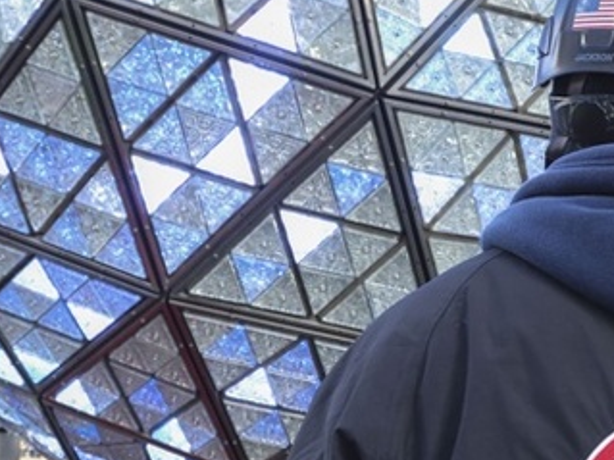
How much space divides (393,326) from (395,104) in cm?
194

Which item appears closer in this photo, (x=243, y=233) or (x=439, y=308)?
(x=439, y=308)

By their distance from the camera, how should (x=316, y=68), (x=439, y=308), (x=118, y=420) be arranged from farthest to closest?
1. (x=118, y=420)
2. (x=316, y=68)
3. (x=439, y=308)

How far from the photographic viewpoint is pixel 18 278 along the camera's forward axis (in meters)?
3.61

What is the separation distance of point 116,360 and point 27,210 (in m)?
0.49

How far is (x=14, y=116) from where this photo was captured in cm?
337

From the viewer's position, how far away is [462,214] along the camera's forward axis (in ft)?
11.0

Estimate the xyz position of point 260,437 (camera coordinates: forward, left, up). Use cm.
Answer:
(367, 12, -56)

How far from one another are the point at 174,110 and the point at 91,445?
1234 millimetres

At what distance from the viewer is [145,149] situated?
3.28 meters

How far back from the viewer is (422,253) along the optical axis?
11.0 feet

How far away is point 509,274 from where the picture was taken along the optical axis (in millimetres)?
1347

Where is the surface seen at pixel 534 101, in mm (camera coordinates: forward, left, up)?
(3316, -564, 322)

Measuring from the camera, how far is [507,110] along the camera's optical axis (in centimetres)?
331

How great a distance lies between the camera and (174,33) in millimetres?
3206

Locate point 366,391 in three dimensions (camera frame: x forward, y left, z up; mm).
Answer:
(1304, -58, -157)

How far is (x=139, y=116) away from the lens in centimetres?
326

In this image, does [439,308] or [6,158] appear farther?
[6,158]

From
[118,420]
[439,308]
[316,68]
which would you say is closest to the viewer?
[439,308]

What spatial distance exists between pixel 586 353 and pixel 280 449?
2461 millimetres

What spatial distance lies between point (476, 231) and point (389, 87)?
43cm

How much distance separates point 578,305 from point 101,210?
219 cm

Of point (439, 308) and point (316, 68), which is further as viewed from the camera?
point (316, 68)
